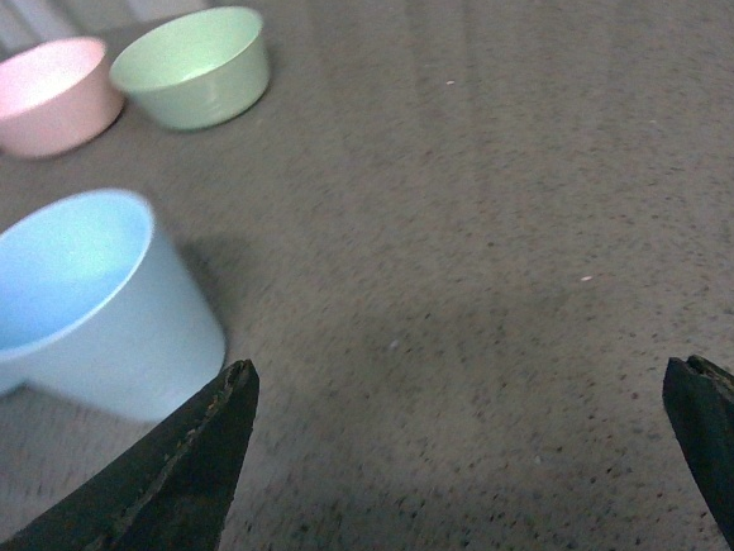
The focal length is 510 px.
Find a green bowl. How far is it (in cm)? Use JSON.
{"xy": [170, 60], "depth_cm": 41.7}
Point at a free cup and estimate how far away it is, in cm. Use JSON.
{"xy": [108, 326], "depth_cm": 16.8}
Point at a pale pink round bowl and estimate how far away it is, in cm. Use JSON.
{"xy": [60, 101], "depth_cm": 36.9}
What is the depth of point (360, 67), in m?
0.414
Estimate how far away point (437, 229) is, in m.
0.277
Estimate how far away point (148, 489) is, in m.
0.066
